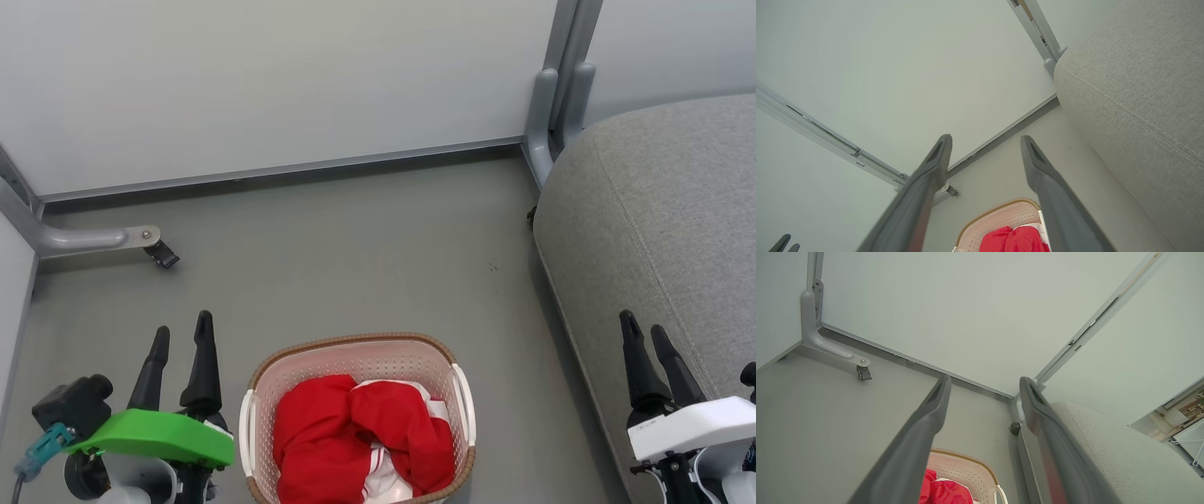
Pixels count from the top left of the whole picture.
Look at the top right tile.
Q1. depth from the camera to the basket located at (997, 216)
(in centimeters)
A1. Roughly 51.1 cm from the viewpoint.

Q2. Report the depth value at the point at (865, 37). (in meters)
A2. It's roughly 0.622 m from the lens.

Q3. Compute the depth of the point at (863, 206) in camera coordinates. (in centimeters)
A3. Maybe 71.0 cm.

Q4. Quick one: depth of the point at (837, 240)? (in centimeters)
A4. 60.1 cm or so.

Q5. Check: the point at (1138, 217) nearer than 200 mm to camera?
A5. No.

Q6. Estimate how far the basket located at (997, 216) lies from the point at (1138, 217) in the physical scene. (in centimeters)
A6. That's roughly 35.1 cm.

